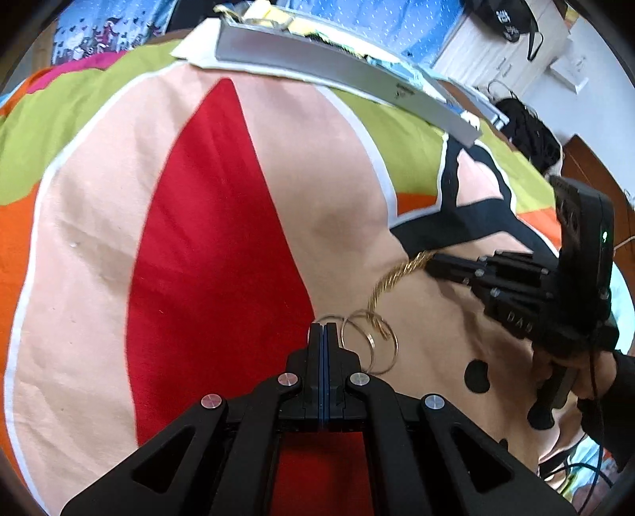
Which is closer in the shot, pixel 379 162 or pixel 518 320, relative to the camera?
pixel 518 320

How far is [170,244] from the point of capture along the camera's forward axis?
0.11 metres

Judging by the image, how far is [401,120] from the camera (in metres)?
0.21

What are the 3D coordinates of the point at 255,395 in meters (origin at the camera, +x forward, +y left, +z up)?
(0.071, 0.021, -0.042)

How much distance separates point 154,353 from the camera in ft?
0.27

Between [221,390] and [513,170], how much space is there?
21.91 inches

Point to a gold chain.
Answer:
(393, 278)

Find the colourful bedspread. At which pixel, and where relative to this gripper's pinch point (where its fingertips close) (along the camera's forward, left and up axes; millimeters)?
(222, 246), offset (-5, 52, 46)

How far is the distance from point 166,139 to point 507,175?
50.1 centimetres

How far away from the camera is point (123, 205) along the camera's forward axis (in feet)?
0.32

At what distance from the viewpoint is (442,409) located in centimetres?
6.2

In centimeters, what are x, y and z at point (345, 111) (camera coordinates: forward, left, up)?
(18.7, -2.4, 14.0)

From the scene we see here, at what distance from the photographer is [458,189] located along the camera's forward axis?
0.792ft

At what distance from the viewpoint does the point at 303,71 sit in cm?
16.5

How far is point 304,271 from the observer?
0.15 meters

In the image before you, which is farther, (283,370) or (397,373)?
(397,373)

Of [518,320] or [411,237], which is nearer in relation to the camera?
[518,320]

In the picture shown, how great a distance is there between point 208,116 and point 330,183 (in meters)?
0.10

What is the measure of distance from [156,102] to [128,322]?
0.15 meters
